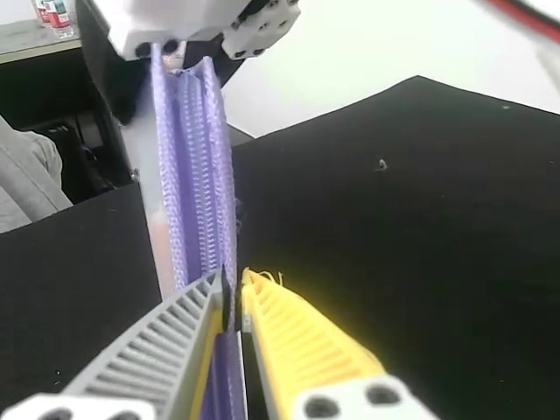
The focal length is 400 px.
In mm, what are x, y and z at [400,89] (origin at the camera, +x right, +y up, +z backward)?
(194, 171, -590)

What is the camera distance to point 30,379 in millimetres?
276

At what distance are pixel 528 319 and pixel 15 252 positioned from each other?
432 mm

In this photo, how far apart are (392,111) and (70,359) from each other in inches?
18.19

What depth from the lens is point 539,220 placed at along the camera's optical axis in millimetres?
360

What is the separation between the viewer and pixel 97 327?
0.304 metres

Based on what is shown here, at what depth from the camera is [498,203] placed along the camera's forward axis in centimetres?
38.2

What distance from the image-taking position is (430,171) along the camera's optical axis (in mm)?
428

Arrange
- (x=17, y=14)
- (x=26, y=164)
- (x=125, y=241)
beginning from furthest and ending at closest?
(x=17, y=14)
(x=26, y=164)
(x=125, y=241)

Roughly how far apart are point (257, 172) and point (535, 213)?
0.895 ft

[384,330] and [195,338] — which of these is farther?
[384,330]

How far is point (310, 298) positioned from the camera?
313mm

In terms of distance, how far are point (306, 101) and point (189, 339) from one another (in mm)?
1054

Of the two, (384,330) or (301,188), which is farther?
(301,188)

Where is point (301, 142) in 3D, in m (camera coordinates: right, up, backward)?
(0.040, 0.079, -0.493)

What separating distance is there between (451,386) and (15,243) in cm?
38.9

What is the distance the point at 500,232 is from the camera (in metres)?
0.353

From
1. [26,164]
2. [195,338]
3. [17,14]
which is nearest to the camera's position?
[195,338]

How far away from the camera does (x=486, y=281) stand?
31.4 cm

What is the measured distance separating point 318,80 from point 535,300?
0.824 metres

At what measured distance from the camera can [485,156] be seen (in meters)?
0.443

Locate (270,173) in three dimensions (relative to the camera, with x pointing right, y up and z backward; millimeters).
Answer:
(2, 36, -446)

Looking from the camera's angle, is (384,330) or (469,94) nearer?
(384,330)
